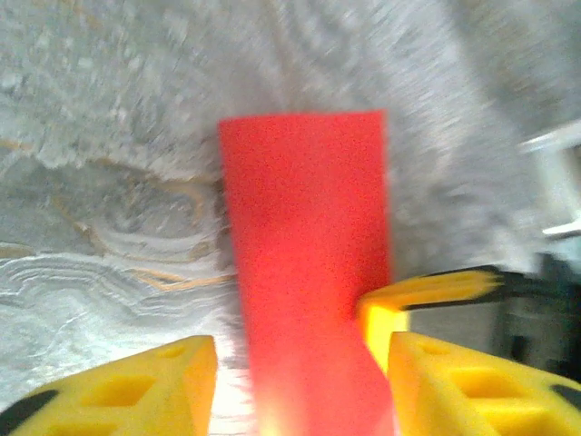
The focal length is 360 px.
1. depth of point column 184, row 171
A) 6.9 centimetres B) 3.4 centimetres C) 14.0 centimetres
C
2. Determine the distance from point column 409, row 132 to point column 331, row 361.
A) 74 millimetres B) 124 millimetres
B
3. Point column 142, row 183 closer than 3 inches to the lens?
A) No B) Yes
A
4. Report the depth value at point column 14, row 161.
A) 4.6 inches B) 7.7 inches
A
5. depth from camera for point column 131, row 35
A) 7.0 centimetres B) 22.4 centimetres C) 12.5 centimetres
C
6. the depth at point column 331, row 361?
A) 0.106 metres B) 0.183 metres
B
